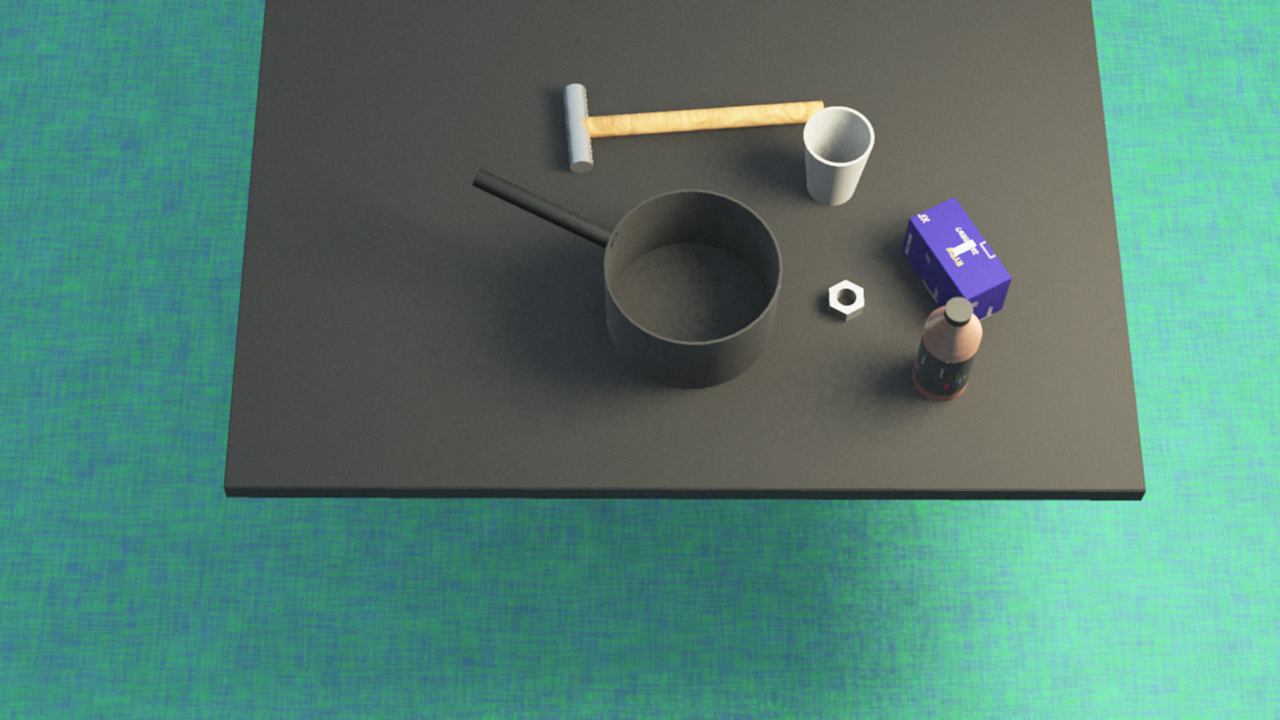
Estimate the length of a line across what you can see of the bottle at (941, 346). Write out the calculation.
Actual size ~ 6.1 cm
Endpoints: (921, 341), (975, 356)
Size in the image = sqrt((975 - 921)**2 + (356 - 341)**2) = 56 px
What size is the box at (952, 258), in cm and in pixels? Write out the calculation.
Actual size ~ 14.3 cm
Endpoints: (920, 213), (991, 314)
Size in the image = sqrt((991 - 920)**2 + (314 - 213)**2) = 123 px
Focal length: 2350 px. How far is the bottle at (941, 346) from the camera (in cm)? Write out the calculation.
Distance from the camera = focal length * actual size / size in the image = 2350 * 6.1 / 56 = 256.0 cm
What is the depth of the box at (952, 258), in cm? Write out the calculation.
Distance from the camera = focal length * actual size / size in the image = 2350 * 14.3 / 123 = 273.2 cm
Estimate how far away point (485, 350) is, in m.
2.704
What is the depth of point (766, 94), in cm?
287.3
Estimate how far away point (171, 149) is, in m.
3.535
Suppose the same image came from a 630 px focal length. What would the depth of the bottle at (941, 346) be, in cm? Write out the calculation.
Distance from the camera = focal length * actual size / size in the image = 630 * 6.1 / 56 = 68.6 cm
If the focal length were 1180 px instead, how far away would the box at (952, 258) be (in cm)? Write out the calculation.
Distance from the camera = focal length * actual size / size in the image = 1180 * 14.3 / 123 = 137.2 cm
